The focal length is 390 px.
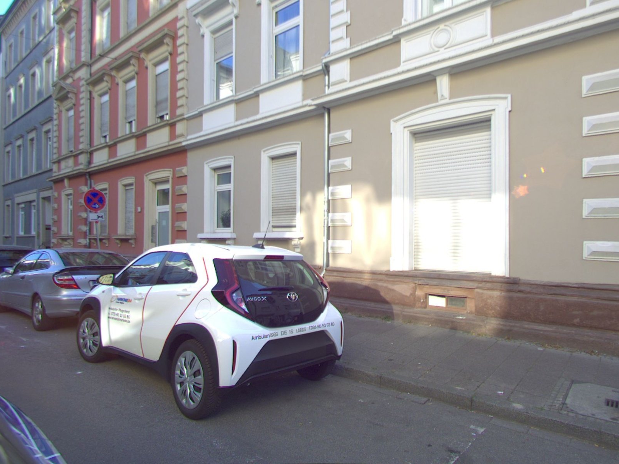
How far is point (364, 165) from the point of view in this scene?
7.30 metres

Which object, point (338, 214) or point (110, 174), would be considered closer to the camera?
point (338, 214)

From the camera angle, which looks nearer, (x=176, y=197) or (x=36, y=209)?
(x=176, y=197)

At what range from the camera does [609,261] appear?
15.6ft

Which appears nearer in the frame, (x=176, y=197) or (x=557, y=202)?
(x=557, y=202)

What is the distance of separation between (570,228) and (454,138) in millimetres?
2270

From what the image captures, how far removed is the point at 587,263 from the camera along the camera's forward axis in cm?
494

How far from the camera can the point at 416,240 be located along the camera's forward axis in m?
6.86

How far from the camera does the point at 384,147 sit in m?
6.98

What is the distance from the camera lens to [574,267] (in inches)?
197

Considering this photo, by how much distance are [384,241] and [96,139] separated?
562 inches

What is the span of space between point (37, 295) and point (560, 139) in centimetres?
843

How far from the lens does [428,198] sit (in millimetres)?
6707

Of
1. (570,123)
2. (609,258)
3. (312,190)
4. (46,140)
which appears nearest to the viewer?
(609,258)

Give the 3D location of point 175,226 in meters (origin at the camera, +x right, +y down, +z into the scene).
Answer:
(-4.01, -0.17, 11.85)

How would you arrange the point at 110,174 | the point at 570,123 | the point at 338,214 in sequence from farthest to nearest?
the point at 110,174
the point at 338,214
the point at 570,123

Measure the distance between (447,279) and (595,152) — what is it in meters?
2.62

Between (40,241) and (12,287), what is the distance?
49.8ft

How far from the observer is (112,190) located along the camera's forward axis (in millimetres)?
15160

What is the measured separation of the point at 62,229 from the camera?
18.1 metres

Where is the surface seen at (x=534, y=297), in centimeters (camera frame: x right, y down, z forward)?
(314, 89, 524)

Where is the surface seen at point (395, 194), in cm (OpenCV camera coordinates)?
(154, -64, 680)

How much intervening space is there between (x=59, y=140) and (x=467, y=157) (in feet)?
62.8
